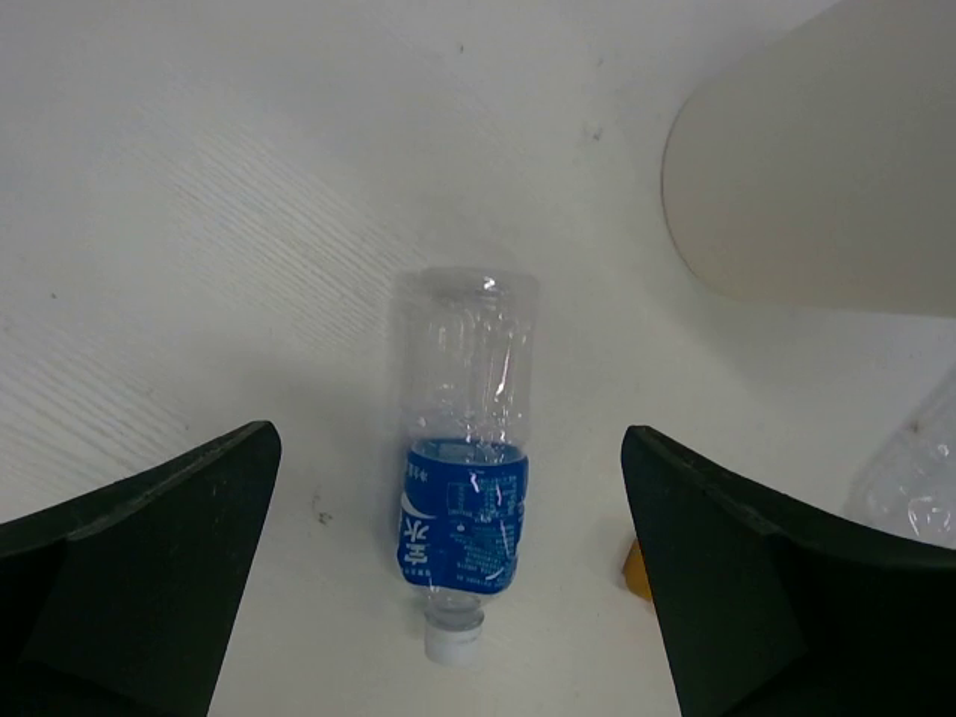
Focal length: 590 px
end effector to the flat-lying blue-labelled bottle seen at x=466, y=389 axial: 0.12 m
